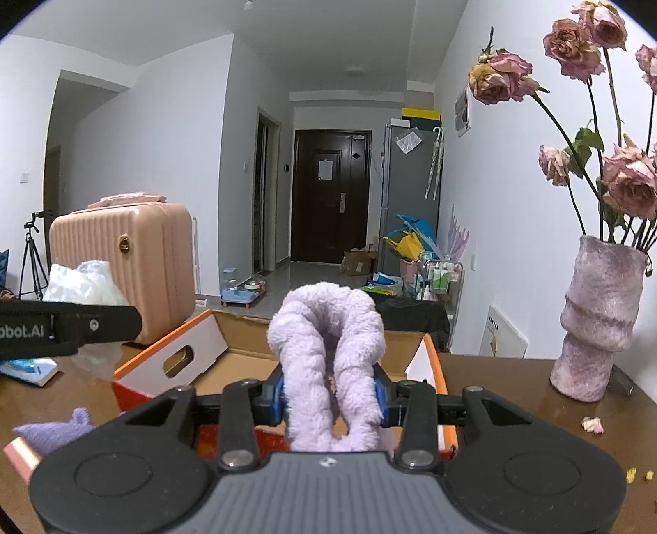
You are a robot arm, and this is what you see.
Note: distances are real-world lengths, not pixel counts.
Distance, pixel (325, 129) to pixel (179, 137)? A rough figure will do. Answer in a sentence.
The actual distance between pixel (325, 129) and pixel (179, 137) is close to 8 feet.
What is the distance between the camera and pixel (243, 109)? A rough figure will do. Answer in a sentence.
The camera sees pixel (243, 109) at a depth of 9 feet.
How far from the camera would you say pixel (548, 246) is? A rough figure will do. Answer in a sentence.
The depth of pixel (548, 246) is 3 feet.
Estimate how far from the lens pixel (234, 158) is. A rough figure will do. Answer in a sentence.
Looking through the camera, pixel (234, 158) is about 9 feet away.
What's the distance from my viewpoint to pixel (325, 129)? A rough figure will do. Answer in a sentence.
The z-distance from the camera to pixel (325, 129) is 14 feet.
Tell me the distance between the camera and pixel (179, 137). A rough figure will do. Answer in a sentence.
From the viewpoint of this photo, pixel (179, 137) is 8 feet away.
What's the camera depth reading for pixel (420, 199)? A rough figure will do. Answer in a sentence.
The camera sees pixel (420, 199) at a depth of 9 feet.
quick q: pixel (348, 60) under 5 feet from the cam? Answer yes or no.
No
